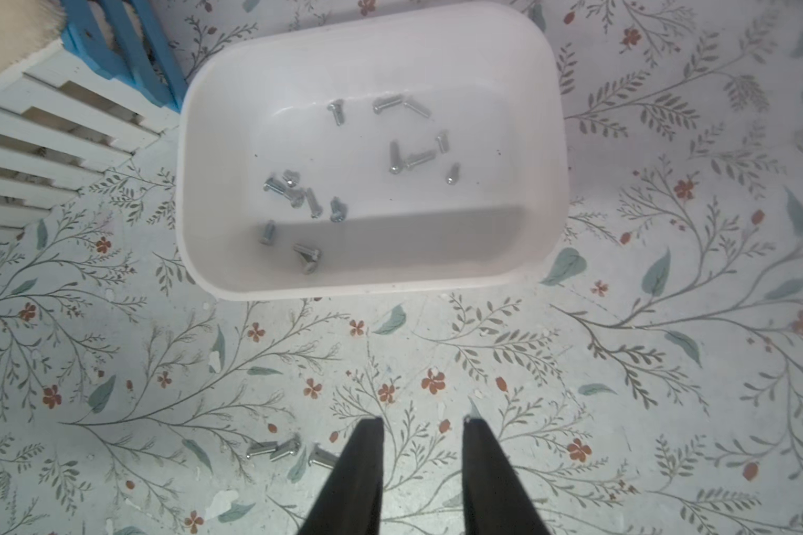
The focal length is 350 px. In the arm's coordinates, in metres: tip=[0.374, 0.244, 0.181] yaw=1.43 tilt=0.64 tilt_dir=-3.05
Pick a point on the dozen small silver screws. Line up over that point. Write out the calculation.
Dozen small silver screws: pixel (394, 158)
Spot straight below the gripper: (461, 353)
Offset right in the picture: about -0.049 m
Offset up in the picture: about 0.138 m
Picture right, in the arm's axes = (cos(yaw), sin(yaw)) = (cos(1.43), sin(1.43)) = (0.140, 0.990)
Picture up, in the arm's axes = (-sin(yaw), cos(yaw)) = (-0.990, 0.140)
Move = offset right * picture right + offset up * picture up = -0.049 * (0.140, 0.990) + 0.138 * (-0.990, 0.140) = (-0.143, -0.029) m
New position = tip + move = (0.374, 0.244) + (-0.143, -0.029) = (0.231, 0.215) m
Distance to move = sqrt((-0.143)^2 + (-0.029)^2) = 0.146 m
Lined up before the move (within 0.02 m)? 0.146 >= 0.02, so no
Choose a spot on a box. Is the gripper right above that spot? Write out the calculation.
Box: pixel (215, 161)
Spot straight below the gripper: (461, 353)
Offset right in the picture: about -0.177 m
Offset up in the picture: about 0.129 m
Picture right, in the arm's axes = (cos(yaw), sin(yaw)) = (cos(1.43), sin(1.43)) = (0.140, 0.990)
Picture up, in the arm's axes = (-sin(yaw), cos(yaw)) = (-0.990, 0.140)
Move = offset right * picture right + offset up * picture up = -0.177 * (0.140, 0.990) + 0.129 * (-0.990, 0.140) = (-0.152, -0.157) m
New position = tip + move = (0.374, 0.244) + (-0.152, -0.157) = (0.222, 0.087) m
Distance to move = sqrt((-0.152)^2 + (-0.157)^2) = 0.219 m
Lined up (within 0.02 m)? 0.219 >= 0.02, so no
